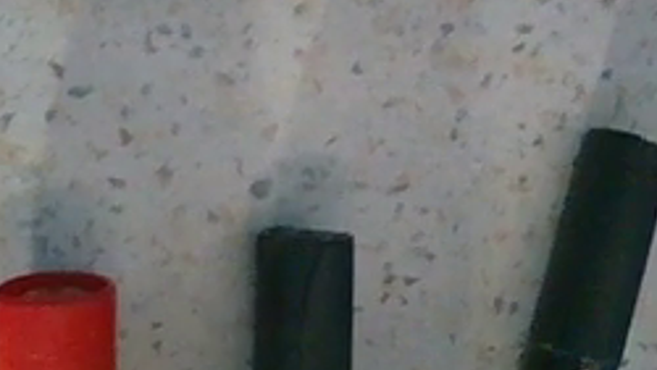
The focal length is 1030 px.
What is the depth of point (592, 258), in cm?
16.8
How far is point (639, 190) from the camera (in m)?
0.17
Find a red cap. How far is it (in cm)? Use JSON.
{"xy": [53, 318], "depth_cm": 13.3}
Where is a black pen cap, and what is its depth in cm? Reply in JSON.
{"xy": [303, 266], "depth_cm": 14.9}
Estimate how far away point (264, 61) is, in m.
0.16
